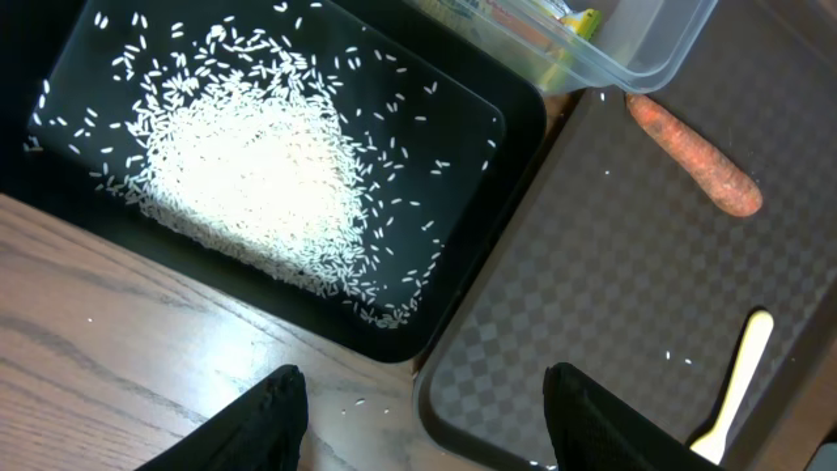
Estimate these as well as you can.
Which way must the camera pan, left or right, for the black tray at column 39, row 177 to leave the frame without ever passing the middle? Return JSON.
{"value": "right"}
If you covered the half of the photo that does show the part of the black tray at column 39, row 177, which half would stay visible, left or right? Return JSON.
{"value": "right"}
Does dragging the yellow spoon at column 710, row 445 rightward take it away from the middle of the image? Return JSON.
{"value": "yes"}
